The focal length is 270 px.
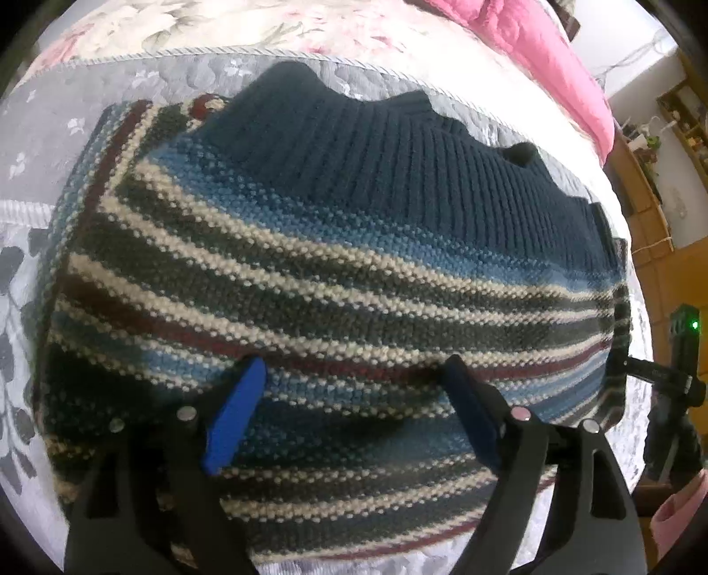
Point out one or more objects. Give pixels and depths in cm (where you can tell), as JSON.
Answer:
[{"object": "black stand", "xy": [677, 381]}, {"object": "pink blanket", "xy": [553, 58]}, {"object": "small knitted sweater", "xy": [310, 266], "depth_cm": 11.1}, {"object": "quilted bed cover", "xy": [40, 146]}]

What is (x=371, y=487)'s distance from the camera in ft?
0.336

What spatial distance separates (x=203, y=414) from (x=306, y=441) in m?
0.048

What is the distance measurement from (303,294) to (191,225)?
0.056 metres

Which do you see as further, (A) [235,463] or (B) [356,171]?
(B) [356,171]

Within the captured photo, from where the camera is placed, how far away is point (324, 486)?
0.317ft

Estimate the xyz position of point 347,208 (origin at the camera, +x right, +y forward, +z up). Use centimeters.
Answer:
(-0.3, 11.9, 3.7)

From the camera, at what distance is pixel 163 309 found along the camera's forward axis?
87 mm

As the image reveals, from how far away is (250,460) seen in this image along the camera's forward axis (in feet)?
0.301

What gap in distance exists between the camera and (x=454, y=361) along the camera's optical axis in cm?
11.1

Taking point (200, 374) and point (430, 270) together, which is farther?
point (430, 270)

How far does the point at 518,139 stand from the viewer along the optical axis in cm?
21.6

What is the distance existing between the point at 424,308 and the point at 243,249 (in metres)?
0.084

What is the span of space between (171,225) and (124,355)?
57 mm

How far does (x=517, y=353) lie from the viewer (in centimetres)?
14.0

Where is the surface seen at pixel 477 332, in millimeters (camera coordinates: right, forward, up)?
(65, 134, -22)

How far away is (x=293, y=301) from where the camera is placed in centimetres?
10.8

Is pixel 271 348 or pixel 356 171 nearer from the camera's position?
pixel 271 348
